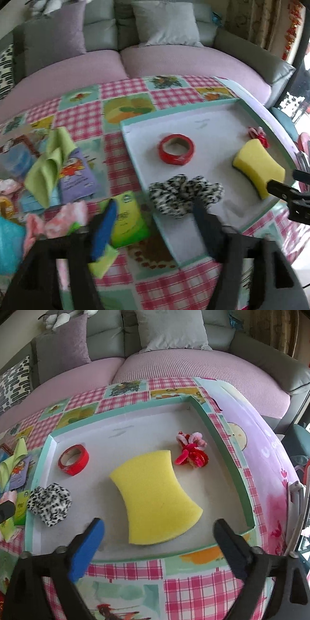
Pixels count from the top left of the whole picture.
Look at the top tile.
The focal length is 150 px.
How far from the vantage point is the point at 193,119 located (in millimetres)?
285

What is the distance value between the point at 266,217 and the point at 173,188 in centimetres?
17.5

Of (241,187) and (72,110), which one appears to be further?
(72,110)

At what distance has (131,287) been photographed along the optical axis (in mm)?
125

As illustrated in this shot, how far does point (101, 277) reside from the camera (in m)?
0.118

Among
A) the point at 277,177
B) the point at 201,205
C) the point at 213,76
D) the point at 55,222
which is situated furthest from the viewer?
the point at 213,76

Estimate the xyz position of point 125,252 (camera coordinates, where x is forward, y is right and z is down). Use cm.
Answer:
(15.6, -3.8, 12.4)

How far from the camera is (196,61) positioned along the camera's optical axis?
0.534 metres

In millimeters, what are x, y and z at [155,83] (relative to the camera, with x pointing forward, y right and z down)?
(378, 3, -203)

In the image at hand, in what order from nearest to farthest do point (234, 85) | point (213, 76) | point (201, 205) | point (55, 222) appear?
point (201, 205), point (55, 222), point (234, 85), point (213, 76)

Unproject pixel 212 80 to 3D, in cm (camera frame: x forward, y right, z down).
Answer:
(41.3, 18.9, -24.7)

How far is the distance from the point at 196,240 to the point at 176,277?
5.7 cm

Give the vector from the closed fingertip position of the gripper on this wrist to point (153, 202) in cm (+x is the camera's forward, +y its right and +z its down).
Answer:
(3.5, -0.1, 1.2)

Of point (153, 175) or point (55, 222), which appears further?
point (153, 175)

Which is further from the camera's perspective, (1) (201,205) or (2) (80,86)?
(2) (80,86)

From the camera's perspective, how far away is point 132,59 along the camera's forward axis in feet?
1.853

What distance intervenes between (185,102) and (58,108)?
0.329 m

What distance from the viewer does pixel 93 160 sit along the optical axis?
229 mm

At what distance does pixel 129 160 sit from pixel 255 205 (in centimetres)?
22.1

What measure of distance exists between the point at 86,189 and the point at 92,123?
15.4 cm

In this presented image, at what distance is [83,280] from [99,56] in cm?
81.8

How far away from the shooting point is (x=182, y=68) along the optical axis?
0.477 m

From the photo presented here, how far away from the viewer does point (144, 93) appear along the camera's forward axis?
13.67 inches

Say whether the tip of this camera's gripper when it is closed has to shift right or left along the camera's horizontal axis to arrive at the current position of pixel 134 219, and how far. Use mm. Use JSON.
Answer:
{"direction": "left", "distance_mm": 23}

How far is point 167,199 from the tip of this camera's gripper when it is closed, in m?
0.042

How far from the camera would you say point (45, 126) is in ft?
0.915

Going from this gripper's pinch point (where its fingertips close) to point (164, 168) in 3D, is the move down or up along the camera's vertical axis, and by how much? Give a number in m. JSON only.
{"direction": "up", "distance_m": 0.022}
